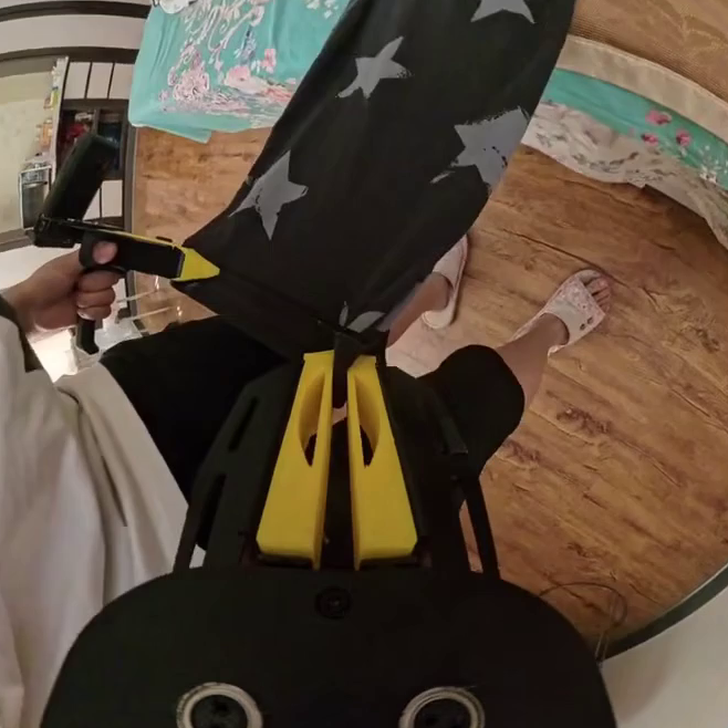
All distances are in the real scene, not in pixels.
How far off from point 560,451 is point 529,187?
0.735 metres

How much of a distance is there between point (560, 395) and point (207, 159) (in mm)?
2104

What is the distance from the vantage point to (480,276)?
0.830 metres

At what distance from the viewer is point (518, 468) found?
0.907m

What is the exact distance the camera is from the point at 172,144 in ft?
5.606

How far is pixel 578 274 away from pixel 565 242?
3.45 inches

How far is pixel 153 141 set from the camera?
6.189ft

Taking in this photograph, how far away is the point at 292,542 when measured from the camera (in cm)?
5.9

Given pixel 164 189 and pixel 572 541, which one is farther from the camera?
pixel 164 189

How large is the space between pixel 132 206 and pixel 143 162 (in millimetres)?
588

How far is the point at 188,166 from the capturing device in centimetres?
162.9

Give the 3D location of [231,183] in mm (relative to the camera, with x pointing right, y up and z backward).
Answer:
(-690, 973, -1398)

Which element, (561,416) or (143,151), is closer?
(561,416)

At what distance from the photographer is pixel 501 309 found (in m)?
0.820

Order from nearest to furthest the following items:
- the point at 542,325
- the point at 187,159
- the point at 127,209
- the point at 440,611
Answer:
the point at 440,611
the point at 542,325
the point at 187,159
the point at 127,209

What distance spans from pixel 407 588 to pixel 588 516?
1121 mm

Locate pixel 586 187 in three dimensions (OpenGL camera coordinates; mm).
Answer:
(555, 420, -578)

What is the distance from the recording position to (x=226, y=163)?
138.1cm

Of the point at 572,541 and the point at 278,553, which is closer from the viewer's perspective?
the point at 278,553

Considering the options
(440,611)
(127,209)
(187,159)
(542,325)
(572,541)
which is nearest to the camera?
(440,611)

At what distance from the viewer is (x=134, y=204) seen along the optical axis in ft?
8.104

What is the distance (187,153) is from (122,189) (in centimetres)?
151.3

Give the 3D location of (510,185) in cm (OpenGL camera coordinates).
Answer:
(39.5, 46.1, -69.2)
